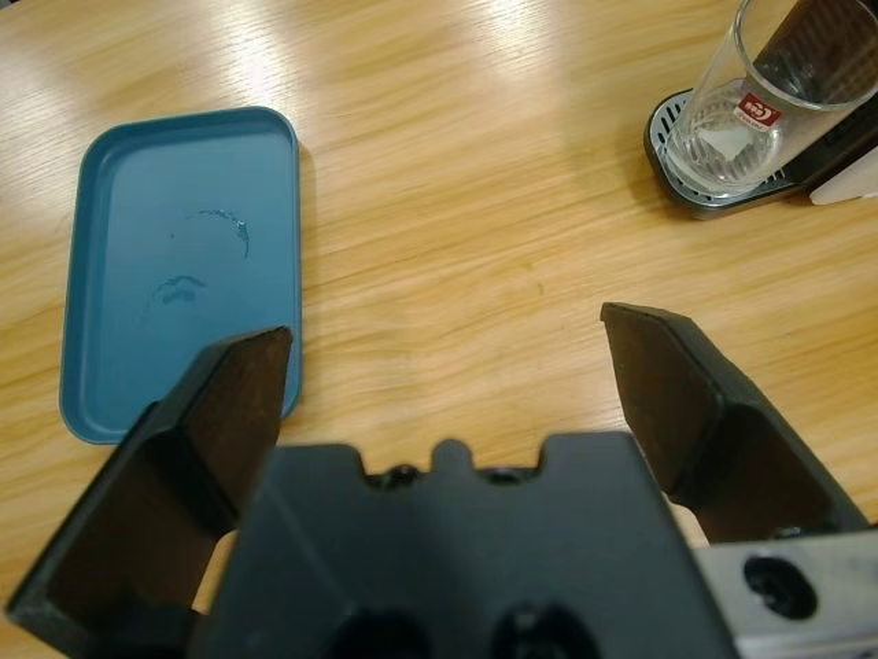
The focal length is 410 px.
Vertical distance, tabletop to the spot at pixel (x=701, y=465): 18.6 centimeters.
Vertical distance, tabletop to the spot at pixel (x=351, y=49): 0.0 centimeters.
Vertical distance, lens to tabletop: 27.1 centimeters.
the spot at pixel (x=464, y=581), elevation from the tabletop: 22.5 centimeters.
